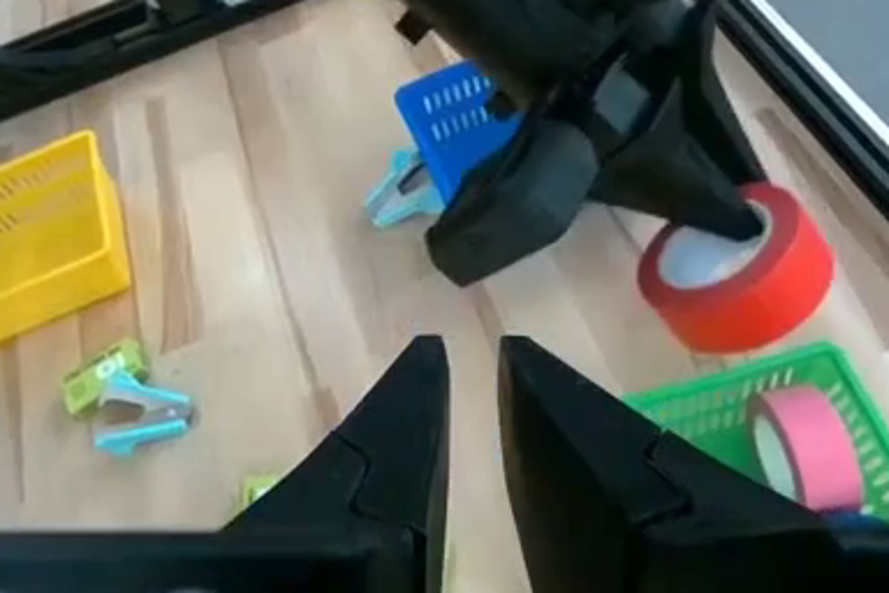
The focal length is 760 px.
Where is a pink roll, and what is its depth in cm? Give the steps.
Location: (802, 438)
Opposite edges: (762, 463), (851, 440)
Apparent size = √((851 − 762)² + (463 − 440)²) = 92 px
Real size ≈ 4.0 cm
Distance from the camera = focal length × real size ÷ apparent size = 760 × 4.0 ÷ 92 = 33.0 cm
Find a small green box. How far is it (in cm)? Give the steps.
Location: (123, 357)
Opposite edges: (63, 395), (143, 355)
Apparent size = √((143 − 63)² + (395 − 355)²) = 89 px
Real size ≈ 5.4 cm
Distance from the camera = focal length × real size ÷ apparent size = 760 × 5.4 ÷ 89 = 46.1 cm
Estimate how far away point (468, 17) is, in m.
0.233
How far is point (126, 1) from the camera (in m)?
0.663
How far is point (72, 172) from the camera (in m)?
0.543
